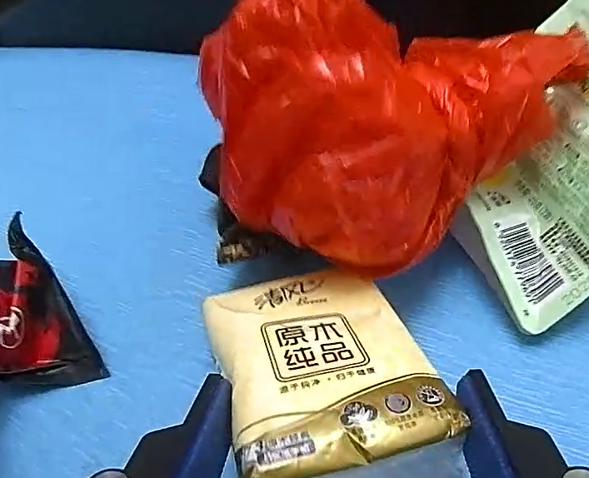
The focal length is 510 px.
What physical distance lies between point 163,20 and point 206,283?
203 mm

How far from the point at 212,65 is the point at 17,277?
0.324ft

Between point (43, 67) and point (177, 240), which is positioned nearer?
point (177, 240)

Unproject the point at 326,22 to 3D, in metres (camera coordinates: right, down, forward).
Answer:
(0.007, -0.056, 0.124)

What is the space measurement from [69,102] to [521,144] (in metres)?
0.273

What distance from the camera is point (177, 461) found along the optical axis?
0.085 meters

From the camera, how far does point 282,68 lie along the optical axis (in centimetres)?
12.2

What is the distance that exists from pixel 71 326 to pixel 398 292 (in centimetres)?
11.7

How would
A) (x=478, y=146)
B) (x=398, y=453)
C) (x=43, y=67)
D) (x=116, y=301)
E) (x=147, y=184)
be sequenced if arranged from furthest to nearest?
(x=43, y=67), (x=147, y=184), (x=116, y=301), (x=478, y=146), (x=398, y=453)

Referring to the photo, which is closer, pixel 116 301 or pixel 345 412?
pixel 345 412

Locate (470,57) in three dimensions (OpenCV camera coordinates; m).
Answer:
(0.053, -0.056, 0.143)

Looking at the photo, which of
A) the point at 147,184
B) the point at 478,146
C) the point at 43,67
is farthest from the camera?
the point at 43,67

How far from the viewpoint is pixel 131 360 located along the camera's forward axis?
173mm

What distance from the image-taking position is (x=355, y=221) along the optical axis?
0.136 meters

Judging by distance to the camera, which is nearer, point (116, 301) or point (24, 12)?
point (116, 301)

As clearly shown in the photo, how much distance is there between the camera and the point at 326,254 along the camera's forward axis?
0.145m

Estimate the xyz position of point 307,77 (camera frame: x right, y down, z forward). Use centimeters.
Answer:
(0.3, -3.9, 12.0)

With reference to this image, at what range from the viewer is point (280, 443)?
10.7cm

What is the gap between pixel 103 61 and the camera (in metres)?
0.335

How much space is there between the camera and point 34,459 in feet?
0.491

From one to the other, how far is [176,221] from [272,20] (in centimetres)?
11.5

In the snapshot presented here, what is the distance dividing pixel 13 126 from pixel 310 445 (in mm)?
295

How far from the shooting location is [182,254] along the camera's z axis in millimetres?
202
